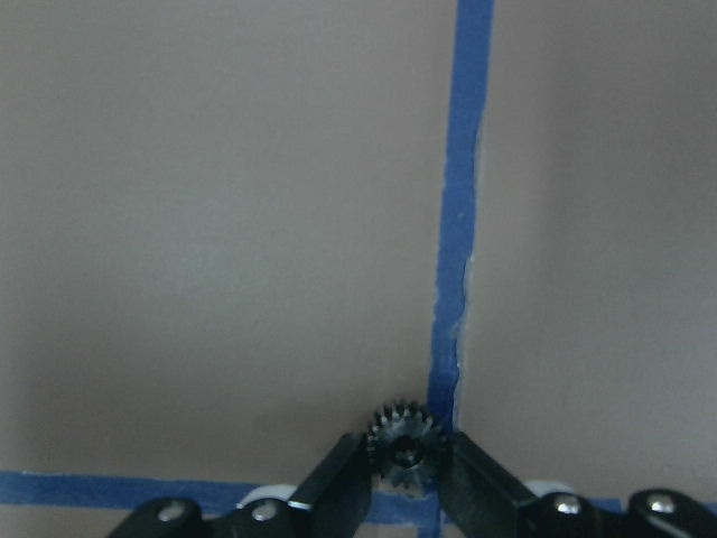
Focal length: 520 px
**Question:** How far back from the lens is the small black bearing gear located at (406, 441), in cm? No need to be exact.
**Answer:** Roughly 14 cm from the viewpoint.

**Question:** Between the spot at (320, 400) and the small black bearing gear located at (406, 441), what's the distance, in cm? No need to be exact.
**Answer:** 3 cm or so.

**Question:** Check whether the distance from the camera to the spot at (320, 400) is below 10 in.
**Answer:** yes

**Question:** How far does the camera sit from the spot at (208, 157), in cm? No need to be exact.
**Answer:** Roughly 14 cm.

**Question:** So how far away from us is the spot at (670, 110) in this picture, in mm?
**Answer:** Its depth is about 144 mm.

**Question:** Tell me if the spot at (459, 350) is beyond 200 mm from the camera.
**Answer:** no

